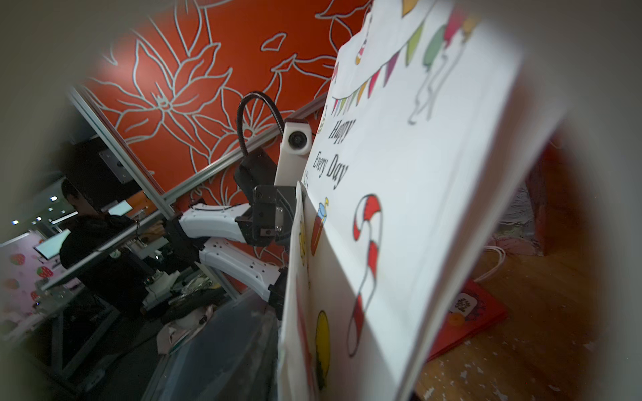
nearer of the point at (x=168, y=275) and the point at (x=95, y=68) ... point at (x=95, y=68)
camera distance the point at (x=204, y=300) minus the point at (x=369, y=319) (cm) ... 77.7
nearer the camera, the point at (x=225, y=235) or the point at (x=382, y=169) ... point at (x=382, y=169)
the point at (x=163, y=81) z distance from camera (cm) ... 64.7
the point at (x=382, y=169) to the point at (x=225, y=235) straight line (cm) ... 47.9
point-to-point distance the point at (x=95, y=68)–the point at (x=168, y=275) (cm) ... 100.2
